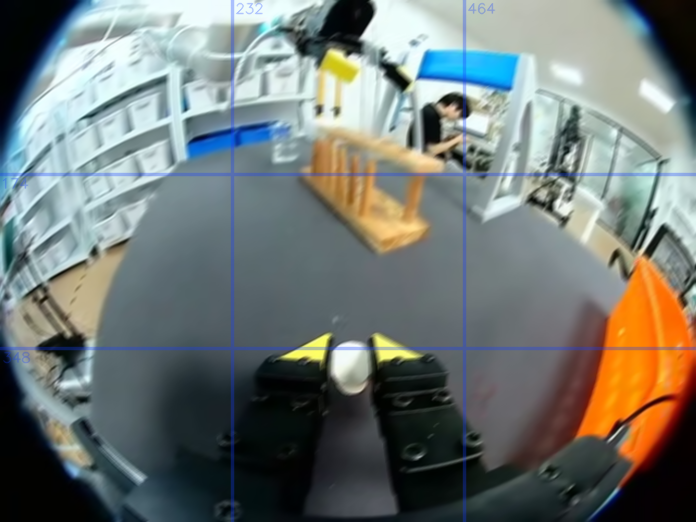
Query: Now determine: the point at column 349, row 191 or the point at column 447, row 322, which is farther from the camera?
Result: The point at column 349, row 191.
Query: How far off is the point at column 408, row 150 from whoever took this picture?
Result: I'd estimate 21.8cm.
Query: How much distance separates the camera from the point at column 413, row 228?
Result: The camera is 23.0cm from the point at column 413, row 228.
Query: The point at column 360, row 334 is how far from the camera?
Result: Around 14.9cm.
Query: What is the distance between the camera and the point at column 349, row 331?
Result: I'd say 15.0cm.
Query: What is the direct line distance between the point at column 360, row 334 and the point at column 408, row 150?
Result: ~18.4cm
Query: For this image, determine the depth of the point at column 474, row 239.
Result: It's 24.8cm away.
